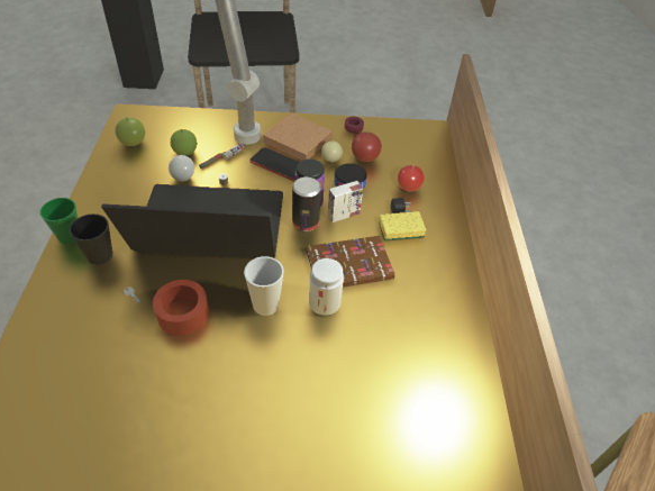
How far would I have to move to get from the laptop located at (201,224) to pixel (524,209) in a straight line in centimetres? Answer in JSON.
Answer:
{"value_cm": 163}
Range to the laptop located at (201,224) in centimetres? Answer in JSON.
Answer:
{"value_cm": 113}
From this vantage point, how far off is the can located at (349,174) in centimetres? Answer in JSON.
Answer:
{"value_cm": 144}
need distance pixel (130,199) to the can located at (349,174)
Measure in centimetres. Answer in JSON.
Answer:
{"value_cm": 56}
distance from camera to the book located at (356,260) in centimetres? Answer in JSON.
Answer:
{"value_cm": 127}
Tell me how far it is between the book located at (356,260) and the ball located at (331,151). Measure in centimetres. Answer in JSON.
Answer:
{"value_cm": 36}
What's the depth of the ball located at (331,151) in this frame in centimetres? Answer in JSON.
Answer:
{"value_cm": 148}
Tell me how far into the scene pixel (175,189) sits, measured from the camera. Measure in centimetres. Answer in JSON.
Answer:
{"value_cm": 141}
